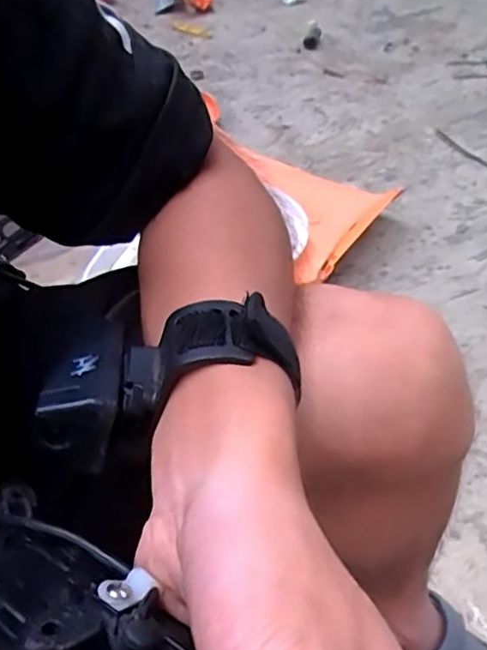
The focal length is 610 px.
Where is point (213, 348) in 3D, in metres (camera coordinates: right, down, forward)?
(-0.011, 0.009, 0.222)

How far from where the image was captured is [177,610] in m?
0.18

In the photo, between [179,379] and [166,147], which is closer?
[179,379]

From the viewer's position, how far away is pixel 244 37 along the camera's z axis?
5.086 feet

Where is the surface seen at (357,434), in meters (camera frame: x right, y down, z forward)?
(0.053, 0.051, 0.287)

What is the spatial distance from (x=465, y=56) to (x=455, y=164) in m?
0.40

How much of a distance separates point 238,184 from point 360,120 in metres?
1.07

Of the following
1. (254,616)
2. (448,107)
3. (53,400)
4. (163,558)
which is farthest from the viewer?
(448,107)

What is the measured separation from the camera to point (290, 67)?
4.721 feet

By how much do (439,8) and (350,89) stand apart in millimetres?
415

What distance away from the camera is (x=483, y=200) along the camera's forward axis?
110.5 cm

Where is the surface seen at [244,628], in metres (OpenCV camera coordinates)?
(0.000, 0.069, 0.138)

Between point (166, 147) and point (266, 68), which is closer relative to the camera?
point (166, 147)

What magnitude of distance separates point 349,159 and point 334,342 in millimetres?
979

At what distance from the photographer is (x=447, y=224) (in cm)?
107.6

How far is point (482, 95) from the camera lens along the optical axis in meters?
1.31

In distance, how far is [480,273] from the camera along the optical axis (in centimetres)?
98.8

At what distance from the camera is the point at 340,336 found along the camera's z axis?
291mm

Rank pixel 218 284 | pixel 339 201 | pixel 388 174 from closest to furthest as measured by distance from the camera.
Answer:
1. pixel 218 284
2. pixel 339 201
3. pixel 388 174

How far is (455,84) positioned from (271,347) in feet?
4.28

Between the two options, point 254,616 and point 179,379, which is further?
point 179,379

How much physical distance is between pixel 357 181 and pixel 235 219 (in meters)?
0.92

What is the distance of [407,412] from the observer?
288 mm
